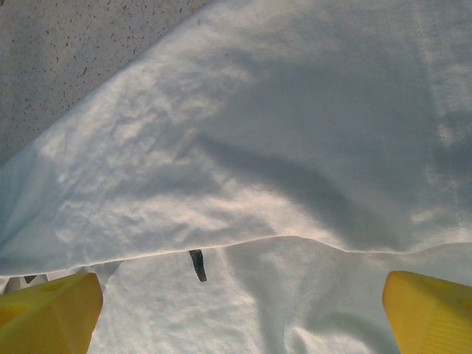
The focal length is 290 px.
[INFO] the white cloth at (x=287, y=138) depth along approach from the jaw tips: 9.2 cm.
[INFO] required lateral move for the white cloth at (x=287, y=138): Right.
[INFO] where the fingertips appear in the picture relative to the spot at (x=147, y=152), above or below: Below.
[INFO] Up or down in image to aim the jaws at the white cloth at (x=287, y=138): Up.
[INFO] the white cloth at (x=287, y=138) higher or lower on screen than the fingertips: Higher.
